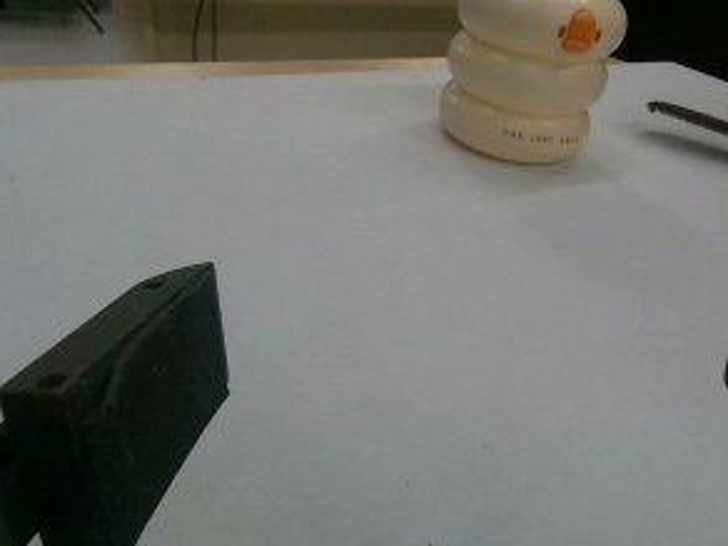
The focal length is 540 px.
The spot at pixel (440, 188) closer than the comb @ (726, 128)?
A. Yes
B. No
A
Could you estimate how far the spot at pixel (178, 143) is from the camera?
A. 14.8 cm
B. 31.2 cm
B
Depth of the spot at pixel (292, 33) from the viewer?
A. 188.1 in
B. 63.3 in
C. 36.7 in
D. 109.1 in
B
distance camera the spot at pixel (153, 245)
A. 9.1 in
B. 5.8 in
A
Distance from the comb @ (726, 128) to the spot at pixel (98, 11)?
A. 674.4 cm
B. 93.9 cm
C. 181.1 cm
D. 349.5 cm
D
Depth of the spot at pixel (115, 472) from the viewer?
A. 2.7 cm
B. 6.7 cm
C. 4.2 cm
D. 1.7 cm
B
